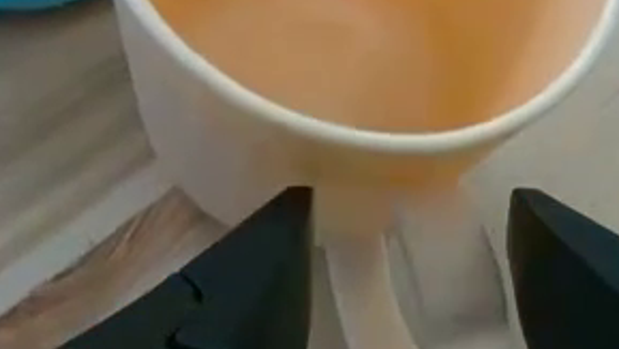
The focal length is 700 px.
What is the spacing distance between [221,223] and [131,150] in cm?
3.0

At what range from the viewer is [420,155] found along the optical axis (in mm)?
91

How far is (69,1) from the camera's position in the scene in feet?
0.62

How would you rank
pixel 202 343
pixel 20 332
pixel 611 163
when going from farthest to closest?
1. pixel 611 163
2. pixel 20 332
3. pixel 202 343

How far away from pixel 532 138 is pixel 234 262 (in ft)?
0.48

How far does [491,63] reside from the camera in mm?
141

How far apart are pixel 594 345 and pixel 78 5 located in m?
0.16

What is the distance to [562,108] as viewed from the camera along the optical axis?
0.21 meters

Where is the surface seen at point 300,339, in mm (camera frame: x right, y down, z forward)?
(-1, 22, 96)

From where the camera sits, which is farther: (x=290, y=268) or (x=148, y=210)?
(x=148, y=210)

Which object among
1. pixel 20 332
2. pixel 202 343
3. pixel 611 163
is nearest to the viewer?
pixel 202 343

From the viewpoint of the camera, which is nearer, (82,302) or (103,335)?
(103,335)

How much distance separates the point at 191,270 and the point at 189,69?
26mm

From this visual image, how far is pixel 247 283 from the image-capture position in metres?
0.07

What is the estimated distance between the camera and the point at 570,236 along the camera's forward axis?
0.09 metres

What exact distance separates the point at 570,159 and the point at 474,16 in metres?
0.08

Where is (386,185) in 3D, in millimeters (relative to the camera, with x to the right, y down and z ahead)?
(12, 1, 103)

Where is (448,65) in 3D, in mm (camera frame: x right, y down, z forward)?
(32, -25, 157)

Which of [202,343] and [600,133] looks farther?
[600,133]

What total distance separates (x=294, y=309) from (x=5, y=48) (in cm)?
13.2

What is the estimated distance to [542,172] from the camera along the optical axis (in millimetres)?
199

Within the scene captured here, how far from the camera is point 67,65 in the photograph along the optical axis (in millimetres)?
184

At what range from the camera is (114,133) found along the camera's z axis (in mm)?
181
